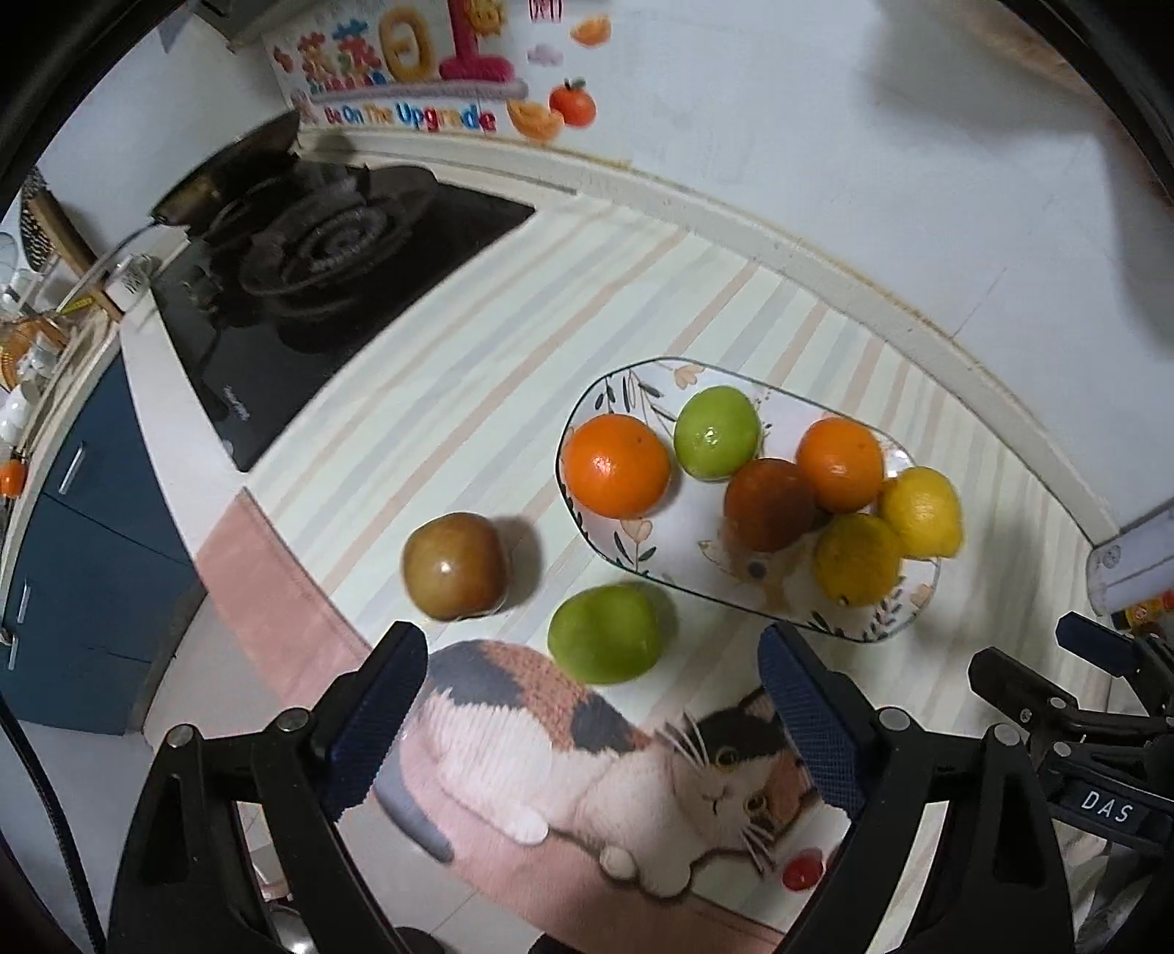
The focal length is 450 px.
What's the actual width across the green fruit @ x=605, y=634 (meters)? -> 0.057 m
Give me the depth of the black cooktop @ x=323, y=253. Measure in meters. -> 0.392 m
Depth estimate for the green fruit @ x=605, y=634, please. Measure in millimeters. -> 219 mm
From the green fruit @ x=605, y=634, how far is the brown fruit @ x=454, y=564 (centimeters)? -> 8.5 cm
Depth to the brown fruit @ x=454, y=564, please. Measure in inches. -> 8.8 in
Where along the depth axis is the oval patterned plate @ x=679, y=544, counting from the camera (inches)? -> 10.9 in
